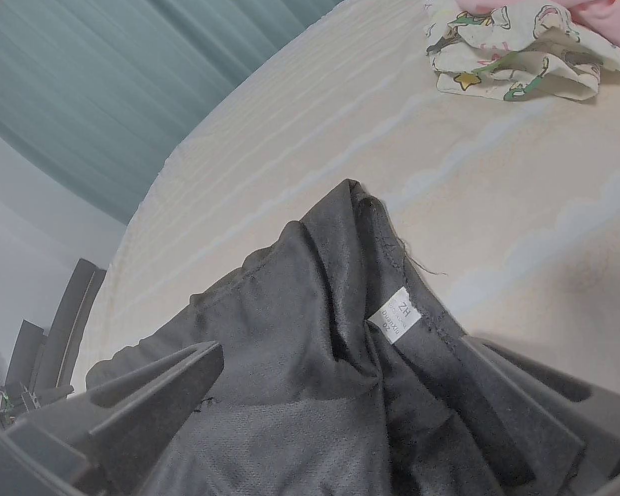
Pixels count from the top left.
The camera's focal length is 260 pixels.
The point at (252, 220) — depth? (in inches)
11 in

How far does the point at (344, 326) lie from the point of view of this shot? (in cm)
13 cm

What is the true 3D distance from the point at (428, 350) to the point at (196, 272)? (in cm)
27 cm

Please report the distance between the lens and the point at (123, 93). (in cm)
124 cm

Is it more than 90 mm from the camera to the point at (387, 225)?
yes

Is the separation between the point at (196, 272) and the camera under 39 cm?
yes

